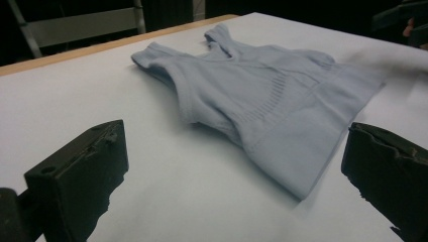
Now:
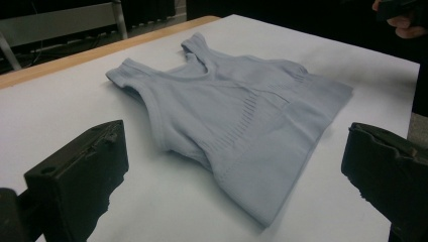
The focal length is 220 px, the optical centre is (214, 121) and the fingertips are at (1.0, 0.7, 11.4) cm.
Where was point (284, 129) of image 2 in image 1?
[315, 108]
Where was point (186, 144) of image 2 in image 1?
[214, 115]
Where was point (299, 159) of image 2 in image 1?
[332, 139]
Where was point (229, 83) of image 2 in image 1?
[256, 63]
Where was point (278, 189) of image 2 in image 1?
[312, 164]
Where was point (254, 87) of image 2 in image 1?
[283, 67]
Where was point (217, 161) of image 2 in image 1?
[247, 132]
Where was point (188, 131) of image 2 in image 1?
[216, 103]
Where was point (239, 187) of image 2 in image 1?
[271, 157]
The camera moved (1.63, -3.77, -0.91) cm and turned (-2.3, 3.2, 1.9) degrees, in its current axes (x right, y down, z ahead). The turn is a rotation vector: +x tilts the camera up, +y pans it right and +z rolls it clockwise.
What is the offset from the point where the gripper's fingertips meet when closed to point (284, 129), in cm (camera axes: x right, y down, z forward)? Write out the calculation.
Match in image 1: (315, 108)
Lens distortion: small
Corrected for the turn = (315, 108) rotated by (2.3, -3.2, -1.9) degrees = (300, 96)
Disparity in y = 96 − 129 = -33 px
Pixels from centre = 96 − 121 = -25 px
Depth = (focal length × move down − pixels from centre × move ahead) ÷ disparity = (220 × (-3.77) − (-25) × (-0.91)) ÷ (-33) = (-829.4 − 22.75) ÷ (-33) = -852.15 ÷ (-33) = 25.8 cm
Right of the camera = (x − centre x) × depth ÷ focal length = (284 − 214) × 25.8 ÷ 220 = 8.2 cm
Down from the camera = (y − centre y) × depth ÷ focal length = (129 − 121) × 25.8 ÷ 220 = 0.9 cm
Offset = (right, down, depth) − fingertips = (8.2, 0.9, 25.8) − (1.0, 0.7, 11.4) = (7.2, 0.2, 14.4) cm
Between the fingers? no
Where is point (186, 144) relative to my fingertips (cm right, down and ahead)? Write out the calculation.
Match in image 1: (214, 115)
Lens distortion: small
Corrected for the turn = (214, 115) rotated by (2.3, -3.2, -1.9) degrees = (201, 106)
Disparity in y = 106 − 144 = -38 px
Pixels from centre = 106 − 121 = -15 px
Depth = (focal length × move down − pixels from centre × move ahead) ÷ disparity = (220 × (-3.77) − (-15) × (-0.91)) ÷ (-38) = (-829.4 − 13.65) ÷ (-38) = -843.05 ÷ (-38) = 22.2 cm
Right of the camera = (x − centre x) × depth ÷ focal length = (186 − 214) × 22.2 ÷ 220 = -2.8 cm
Down from the camera = (y − centre y) × depth ÷ focal length = (144 − 121) × 22.2 ÷ 220 = 2.3 cm
Offset = (right, down, depth) − fingertips = (-2.8, 2.3, 22.2) − (1.0, 0.7, 11.4) = (-3.8, 1.6, 10.8) cm
Between the fingers? no
